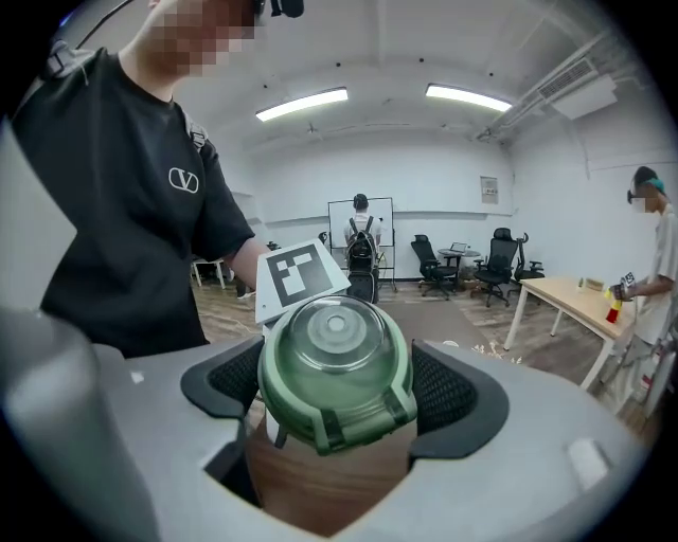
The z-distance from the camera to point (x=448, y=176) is 258 centimeters.
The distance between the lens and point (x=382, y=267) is 325 centimeters.
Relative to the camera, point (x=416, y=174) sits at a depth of 272 centimeters.
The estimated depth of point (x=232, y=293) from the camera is 308 centimeters.
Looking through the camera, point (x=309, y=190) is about 321 centimeters away.
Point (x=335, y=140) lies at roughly 286 centimeters from the camera.
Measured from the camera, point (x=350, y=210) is 305 centimeters away.
